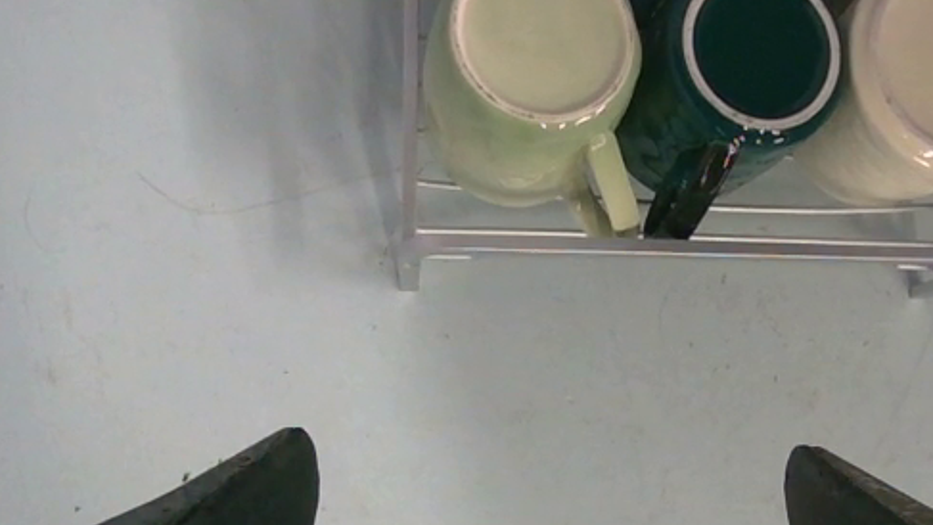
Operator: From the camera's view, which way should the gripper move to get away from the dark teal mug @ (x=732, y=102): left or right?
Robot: left
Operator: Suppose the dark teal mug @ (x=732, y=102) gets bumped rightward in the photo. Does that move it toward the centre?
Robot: no
